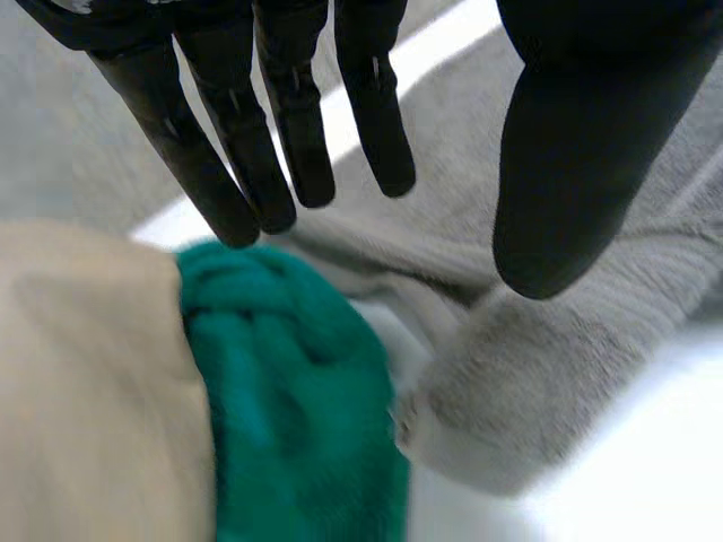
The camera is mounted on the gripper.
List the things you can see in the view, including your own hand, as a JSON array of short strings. ["black robot fingers", "green cloth", "beige cloth", "grey cloth"]
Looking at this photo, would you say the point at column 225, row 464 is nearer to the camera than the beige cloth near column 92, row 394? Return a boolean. false
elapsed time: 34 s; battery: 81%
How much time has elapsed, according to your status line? The elapsed time is 34 s.
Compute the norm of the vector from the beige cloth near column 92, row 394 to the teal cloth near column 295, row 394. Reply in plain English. Best guess: 8.9 cm.
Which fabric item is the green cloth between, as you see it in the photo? The green cloth is between the beige cloth and the grey cloth.
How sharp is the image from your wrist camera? Rather blurry and soft
